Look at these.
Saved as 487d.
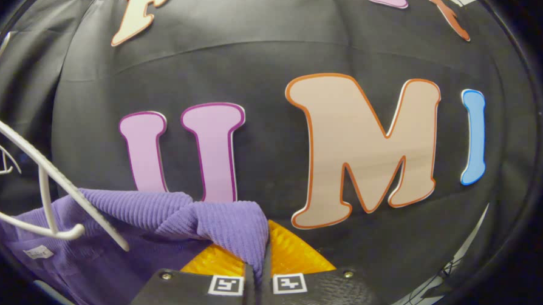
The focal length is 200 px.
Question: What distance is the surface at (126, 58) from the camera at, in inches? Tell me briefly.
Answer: It's roughly 13.7 inches from the lens.

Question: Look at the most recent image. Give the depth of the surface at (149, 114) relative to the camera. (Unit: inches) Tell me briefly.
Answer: Estimated at 14.0 inches.

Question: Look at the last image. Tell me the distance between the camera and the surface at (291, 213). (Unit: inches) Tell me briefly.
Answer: Approximately 14.3 inches.

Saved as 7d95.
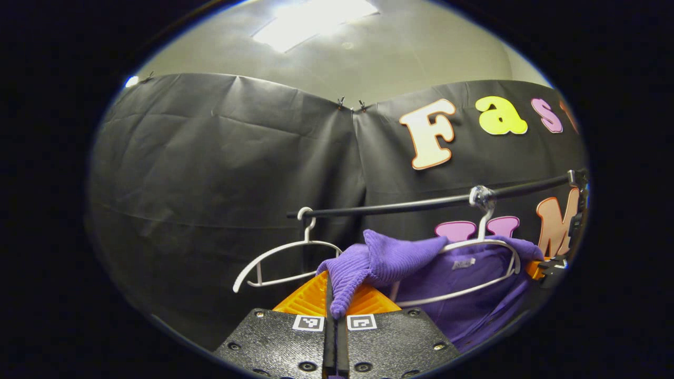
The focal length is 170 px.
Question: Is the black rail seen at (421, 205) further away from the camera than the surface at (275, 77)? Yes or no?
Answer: No.

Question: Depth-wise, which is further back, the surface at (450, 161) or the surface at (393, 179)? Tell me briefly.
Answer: The surface at (393, 179) is more distant.

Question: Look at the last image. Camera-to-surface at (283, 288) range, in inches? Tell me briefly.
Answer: I'd estimate 17.1 inches.

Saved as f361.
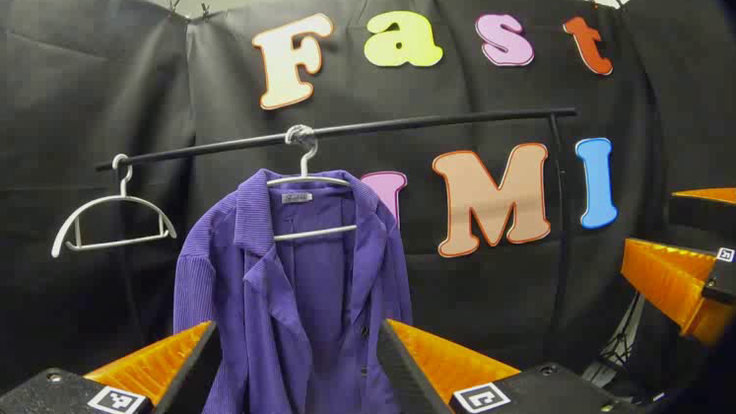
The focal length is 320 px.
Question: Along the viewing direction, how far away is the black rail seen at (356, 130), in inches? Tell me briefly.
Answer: It's roughly 18.2 inches from the lens.

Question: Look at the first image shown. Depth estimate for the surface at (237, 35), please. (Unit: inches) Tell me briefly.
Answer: 12.7 inches, roughly.

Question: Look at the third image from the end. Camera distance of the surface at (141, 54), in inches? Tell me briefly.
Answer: 13.5 inches, roughly.

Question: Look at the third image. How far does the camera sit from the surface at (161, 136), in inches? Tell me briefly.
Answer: Approximately 28.0 inches.

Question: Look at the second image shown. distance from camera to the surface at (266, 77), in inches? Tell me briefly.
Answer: Maybe 22.7 inches.

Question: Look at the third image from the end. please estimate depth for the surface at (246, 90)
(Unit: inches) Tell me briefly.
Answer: Its depth is about 13.1 inches.

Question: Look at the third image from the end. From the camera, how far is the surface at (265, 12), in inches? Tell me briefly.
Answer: 12.5 inches or so.

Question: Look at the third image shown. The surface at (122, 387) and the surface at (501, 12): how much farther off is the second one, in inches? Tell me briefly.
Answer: The surface at (501, 12) sits 29.4 inches further back.

